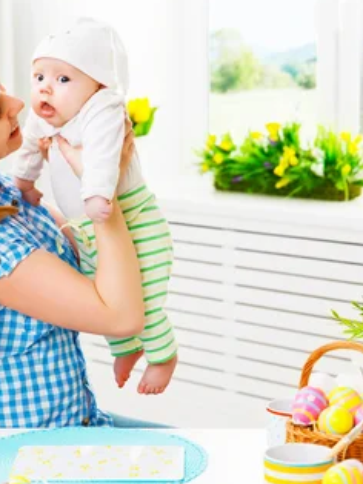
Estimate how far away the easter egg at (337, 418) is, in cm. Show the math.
Opposite edges: (316, 422), (354, 422)
Real span: about 4.9 cm
Span in pixels = 354 - 316 = 38 px
Focal length: about 1930 px
Depth = focal length * real span / span in pixels = 1930 * 4.9 / 38 = 248.9 cm
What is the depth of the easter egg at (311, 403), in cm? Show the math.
Opposite edges: (308, 385), (308, 426)
Real span: about 5.4 cm
Span in pixels = 426 - 385 = 41 px
Depth = focal length * real span / span in pixels = 1930 * 5.4 / 41 = 254.2 cm
